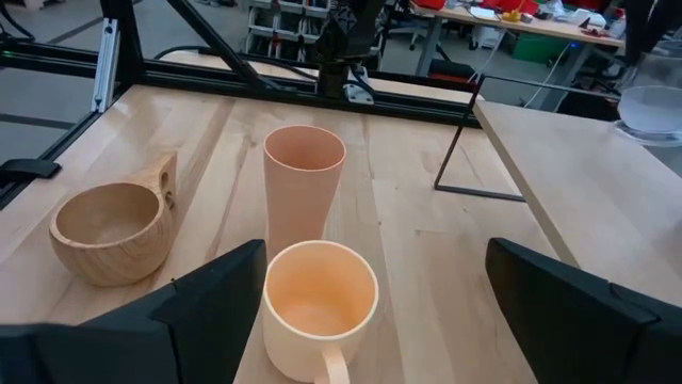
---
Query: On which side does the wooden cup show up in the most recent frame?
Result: Left.
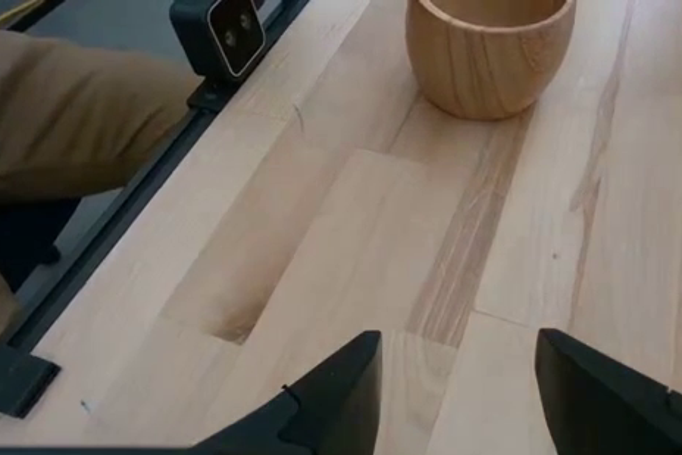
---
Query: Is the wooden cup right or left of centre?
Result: Right.
